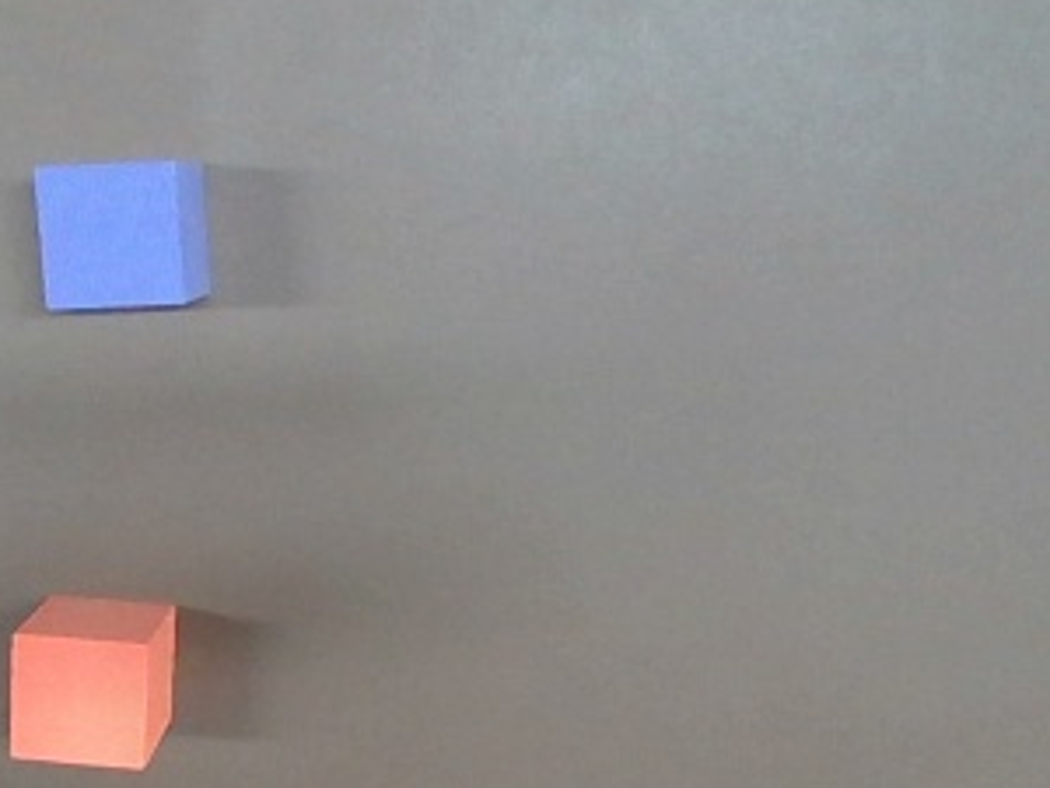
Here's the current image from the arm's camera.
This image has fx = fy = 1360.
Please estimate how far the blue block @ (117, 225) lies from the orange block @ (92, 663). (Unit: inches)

7.6

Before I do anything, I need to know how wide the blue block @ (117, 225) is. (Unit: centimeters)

6.9

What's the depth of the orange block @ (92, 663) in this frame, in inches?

23.8

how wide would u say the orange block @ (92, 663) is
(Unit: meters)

0.070

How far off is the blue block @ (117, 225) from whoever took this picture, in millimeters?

564

